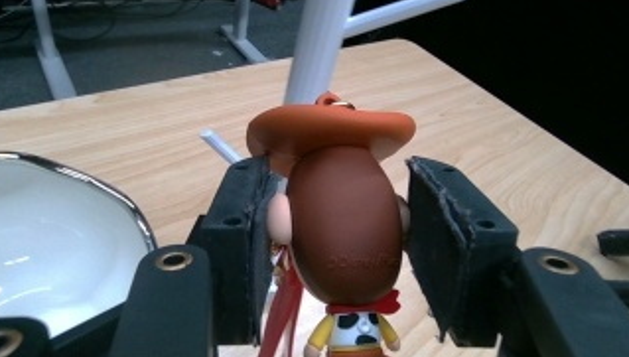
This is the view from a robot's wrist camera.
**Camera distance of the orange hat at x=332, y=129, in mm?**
Roughly 96 millimeters.

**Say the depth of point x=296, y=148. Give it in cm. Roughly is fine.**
Close to 10 centimeters.

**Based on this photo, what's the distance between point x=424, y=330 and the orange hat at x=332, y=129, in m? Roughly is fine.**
That's roughly 0.25 meters.

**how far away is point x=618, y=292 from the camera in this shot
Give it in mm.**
Depth: 336 millimeters.

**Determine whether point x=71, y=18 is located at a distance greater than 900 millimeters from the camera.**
Yes.

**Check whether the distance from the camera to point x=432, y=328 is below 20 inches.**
Yes.

